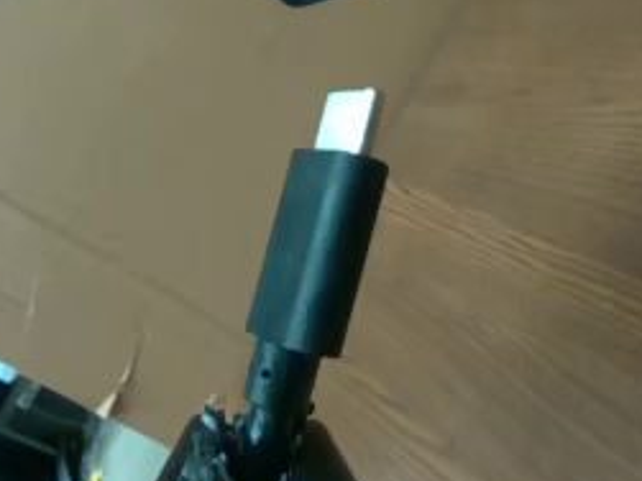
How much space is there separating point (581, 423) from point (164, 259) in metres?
0.500

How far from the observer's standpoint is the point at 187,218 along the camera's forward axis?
0.887 meters

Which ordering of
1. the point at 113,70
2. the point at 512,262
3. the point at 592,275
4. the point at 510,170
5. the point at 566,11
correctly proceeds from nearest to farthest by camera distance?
the point at 592,275
the point at 512,262
the point at 510,170
the point at 566,11
the point at 113,70

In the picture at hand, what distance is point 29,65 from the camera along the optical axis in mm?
805

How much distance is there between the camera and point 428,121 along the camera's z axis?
87.1cm

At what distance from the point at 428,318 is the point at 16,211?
1.403ft

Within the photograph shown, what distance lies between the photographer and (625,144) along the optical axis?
60.2 cm

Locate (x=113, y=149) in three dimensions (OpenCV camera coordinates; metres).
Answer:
(-0.215, -0.095, 0.848)

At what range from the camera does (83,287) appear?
862 millimetres

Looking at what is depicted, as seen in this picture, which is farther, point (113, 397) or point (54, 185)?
point (113, 397)

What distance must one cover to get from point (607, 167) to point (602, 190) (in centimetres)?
2.0

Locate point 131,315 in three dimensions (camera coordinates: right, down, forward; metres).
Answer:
(-0.202, 0.078, 0.885)

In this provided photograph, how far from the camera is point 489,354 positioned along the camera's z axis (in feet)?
2.010

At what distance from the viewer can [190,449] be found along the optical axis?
3.22 inches

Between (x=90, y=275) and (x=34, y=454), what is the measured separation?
9.479 feet

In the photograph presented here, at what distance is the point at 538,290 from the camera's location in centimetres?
60.2

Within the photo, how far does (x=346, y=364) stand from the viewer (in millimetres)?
767

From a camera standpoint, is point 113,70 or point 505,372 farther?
point 113,70

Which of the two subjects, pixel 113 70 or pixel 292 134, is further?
pixel 292 134

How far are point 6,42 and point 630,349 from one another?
24.71 inches

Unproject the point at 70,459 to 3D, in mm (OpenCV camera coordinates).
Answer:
(-1052, 907, 3526)

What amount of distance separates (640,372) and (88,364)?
576 mm

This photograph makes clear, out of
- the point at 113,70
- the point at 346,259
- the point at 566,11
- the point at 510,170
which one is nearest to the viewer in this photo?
the point at 346,259
